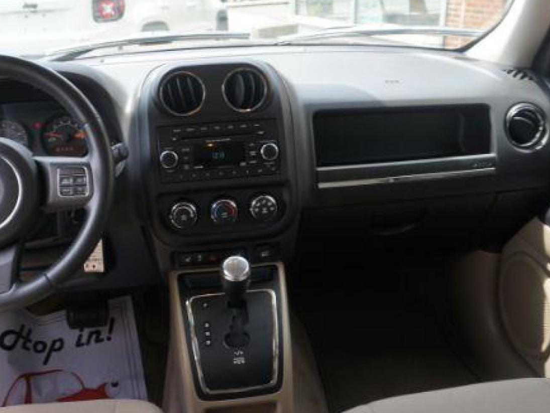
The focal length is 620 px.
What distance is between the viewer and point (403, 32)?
224cm

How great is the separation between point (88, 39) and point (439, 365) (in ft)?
5.81

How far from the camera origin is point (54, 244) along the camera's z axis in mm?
1702

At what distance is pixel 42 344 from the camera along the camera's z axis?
2.19 meters

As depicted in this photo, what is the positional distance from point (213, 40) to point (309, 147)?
591mm

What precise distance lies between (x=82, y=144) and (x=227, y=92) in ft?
1.40

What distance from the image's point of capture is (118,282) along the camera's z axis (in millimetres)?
1954

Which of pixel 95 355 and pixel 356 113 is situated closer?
pixel 356 113

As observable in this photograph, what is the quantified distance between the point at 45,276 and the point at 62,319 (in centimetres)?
102

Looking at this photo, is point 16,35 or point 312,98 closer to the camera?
point 312,98

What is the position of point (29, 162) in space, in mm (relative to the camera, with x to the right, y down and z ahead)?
(-521, -93, 1310)

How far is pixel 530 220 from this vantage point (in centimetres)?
204

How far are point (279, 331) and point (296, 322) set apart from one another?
0.81m

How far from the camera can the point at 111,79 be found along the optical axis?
175cm

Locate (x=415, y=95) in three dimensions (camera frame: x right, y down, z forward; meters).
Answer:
(0.43, -0.34, 1.90)

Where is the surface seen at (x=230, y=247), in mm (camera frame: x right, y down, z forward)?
(-130, 117, 1803)

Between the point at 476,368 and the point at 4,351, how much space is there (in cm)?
171

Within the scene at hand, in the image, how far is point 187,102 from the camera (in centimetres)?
168

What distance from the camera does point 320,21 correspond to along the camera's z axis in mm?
2541

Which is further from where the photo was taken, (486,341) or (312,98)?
(486,341)

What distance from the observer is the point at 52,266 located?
1308 millimetres
